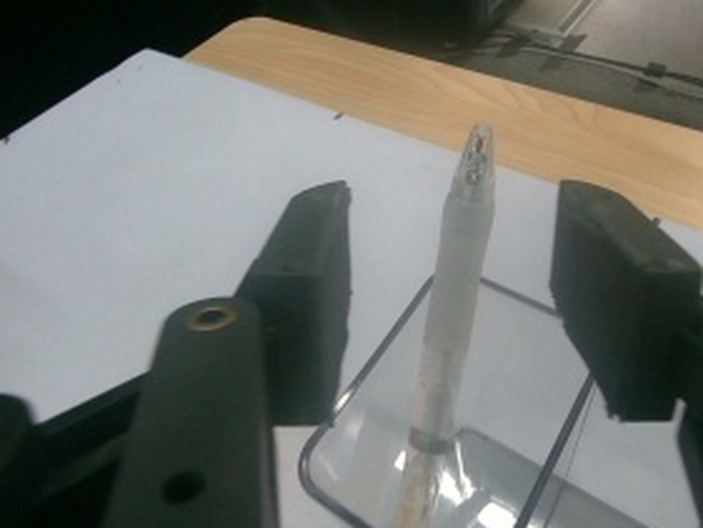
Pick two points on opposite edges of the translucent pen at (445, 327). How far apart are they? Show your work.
True size ≈ 1.0 cm
Edges: (427, 324), (469, 331)
Size in pixels = √((469 - 427)² + (331 - 324)²) = 43 px
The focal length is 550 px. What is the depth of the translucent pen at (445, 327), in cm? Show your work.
Distance from the camera = focal length · true size / size in pixels = 550 · 1.0 / 43 = 12.8 cm
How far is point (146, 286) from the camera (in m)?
0.28
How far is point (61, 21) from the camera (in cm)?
95.1
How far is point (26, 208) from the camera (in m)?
0.33
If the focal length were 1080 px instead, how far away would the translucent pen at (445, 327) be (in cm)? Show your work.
Distance from the camera = focal length · true size / size in pixels = 1080 · 1.0 / 43 = 25.1 cm
